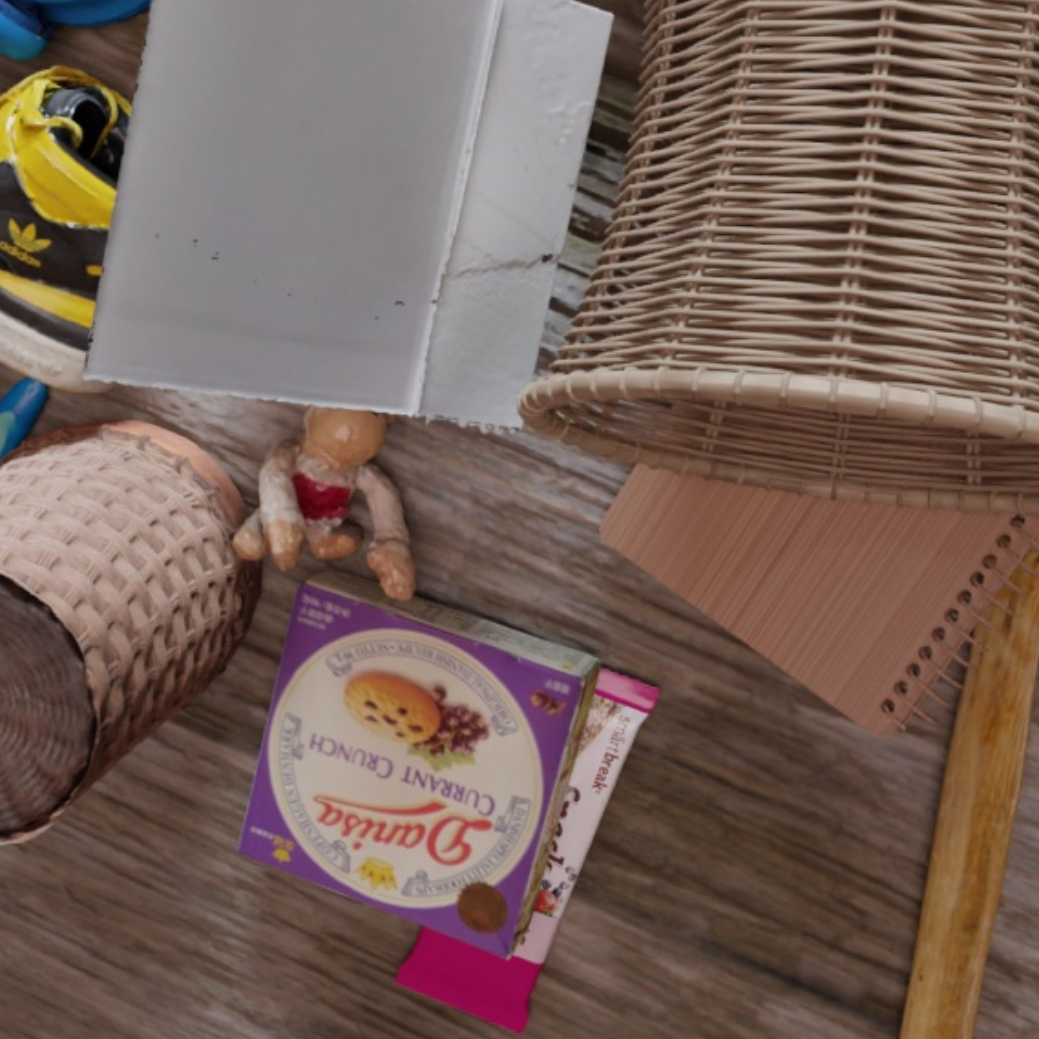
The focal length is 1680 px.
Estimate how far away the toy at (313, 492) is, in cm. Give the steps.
Edge pixels: (385, 415), (385, 594)
Physical size ~ 8.4 cm
Size in the image = 594 - 415 = 179 px
Depth = focal length * physical size / size in the image = 1680 * 8.4 / 179 = 78.8 cm
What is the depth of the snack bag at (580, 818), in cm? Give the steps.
Edge pixels: (606, 668), (468, 1014)
Physical size ~ 18.3 cm
Size in the image = sqrt((606 - 468)**2 + (1014 - 668)**2) = 373 px
Depth = focal length * physical size / size in the image = 1680 * 18.3 / 373 = 82.4 cm
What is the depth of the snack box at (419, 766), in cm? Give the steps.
Edge pixels: (456, 611), (375, 906)
Physical size ~ 14.6 cm
Size in the image = sqrt((456 - 375)**2 + (906 - 611)**2) = 306 px
Depth = focal length * physical size / size in the image = 1680 * 14.6 / 306 = 80.2 cm
